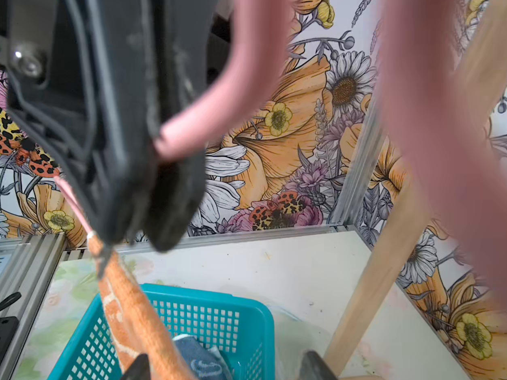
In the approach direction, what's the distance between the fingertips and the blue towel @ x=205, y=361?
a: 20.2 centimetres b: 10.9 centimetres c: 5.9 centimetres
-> a
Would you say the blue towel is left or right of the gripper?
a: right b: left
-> b
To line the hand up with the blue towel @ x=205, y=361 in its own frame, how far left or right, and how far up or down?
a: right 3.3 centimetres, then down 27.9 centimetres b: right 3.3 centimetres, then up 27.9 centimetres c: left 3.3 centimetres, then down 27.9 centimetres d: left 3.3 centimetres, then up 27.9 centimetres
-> c
